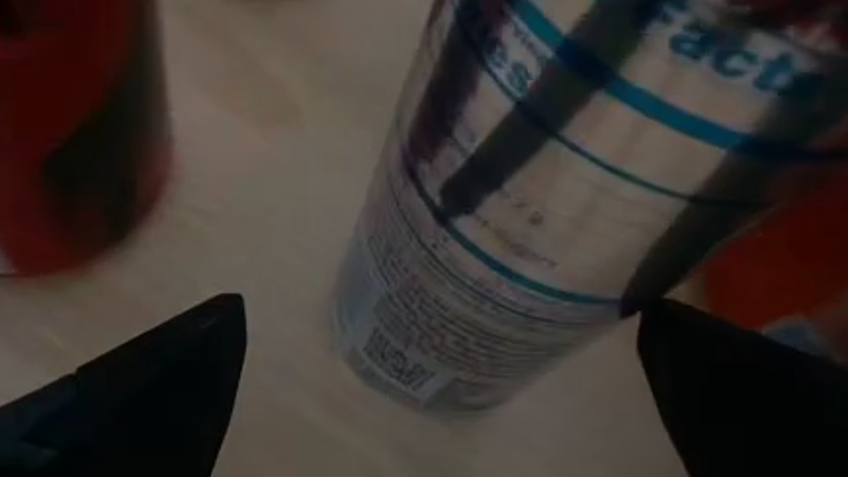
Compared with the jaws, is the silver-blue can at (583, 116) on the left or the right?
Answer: right
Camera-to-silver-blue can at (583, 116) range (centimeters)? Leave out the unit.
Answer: 6.7
